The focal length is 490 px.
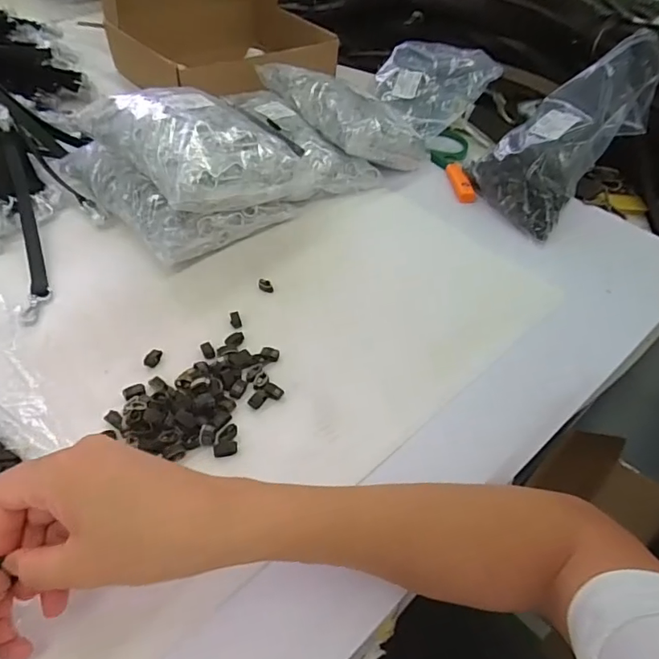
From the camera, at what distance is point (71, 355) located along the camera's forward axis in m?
0.475

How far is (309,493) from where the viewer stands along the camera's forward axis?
309mm

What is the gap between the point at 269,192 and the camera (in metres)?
0.566

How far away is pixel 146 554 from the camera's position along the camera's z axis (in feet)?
0.890

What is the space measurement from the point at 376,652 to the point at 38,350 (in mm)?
397

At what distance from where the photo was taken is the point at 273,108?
0.677 metres

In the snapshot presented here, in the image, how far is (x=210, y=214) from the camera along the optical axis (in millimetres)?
557

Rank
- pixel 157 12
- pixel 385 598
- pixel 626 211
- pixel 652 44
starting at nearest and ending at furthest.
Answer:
pixel 385 598, pixel 652 44, pixel 626 211, pixel 157 12

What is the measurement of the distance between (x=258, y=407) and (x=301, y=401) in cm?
3.9

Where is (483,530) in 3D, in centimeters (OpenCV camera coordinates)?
(10.0, 13.1, 31.8)

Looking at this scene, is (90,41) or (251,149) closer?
(251,149)

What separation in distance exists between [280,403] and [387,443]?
103mm

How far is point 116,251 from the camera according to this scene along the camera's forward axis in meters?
0.584

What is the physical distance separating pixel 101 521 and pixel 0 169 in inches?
20.52

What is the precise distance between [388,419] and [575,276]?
1.037ft

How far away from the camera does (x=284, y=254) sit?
584 millimetres

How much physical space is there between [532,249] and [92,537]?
1.814ft

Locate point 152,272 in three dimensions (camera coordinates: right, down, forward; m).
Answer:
(-0.202, -0.066, 0.563)

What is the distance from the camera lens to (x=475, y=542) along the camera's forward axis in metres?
0.315

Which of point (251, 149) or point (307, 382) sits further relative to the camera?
point (251, 149)

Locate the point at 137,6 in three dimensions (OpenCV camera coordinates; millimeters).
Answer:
(-353, -597, 898)

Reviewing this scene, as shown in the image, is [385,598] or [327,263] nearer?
[385,598]

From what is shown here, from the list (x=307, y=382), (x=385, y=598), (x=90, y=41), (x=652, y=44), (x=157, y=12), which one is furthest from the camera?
(x=90, y=41)
